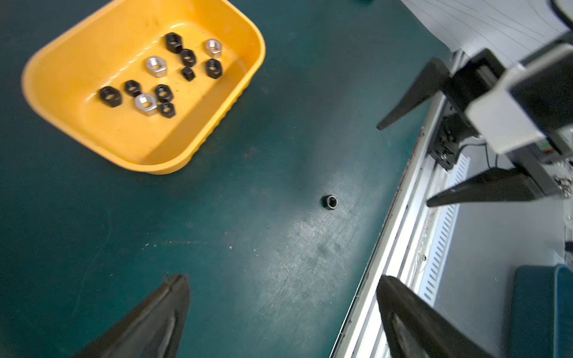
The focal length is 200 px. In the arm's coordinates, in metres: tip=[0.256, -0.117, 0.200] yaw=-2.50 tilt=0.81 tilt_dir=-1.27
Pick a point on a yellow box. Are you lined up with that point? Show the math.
Yellow box: pixel (217, 118)
Spot straight below the gripper: (236, 253)
Gap right in the image ~ -0.038 m
Gap up in the image ~ 0.146 m
Image right, in the arm's axes = (cos(yaw), sin(yaw)) = (cos(-2.50), sin(-2.50)) = (-0.801, -0.598)
Image up, in the arm's axes = (-sin(yaw), cos(yaw)) = (0.598, -0.801)
Move = gap right * image right + gap up * image up = -0.038 * (-0.801, -0.598) + 0.146 * (0.598, -0.801) = (0.118, -0.094) m
New position = tip + move = (0.256, -0.117) + (0.118, -0.094) = (0.374, -0.211) m
Length of the move = sqrt(0.118**2 + (-0.094)**2) = 0.151 m
Lined up (within 0.02 m)? 0.151 >= 0.02, so no
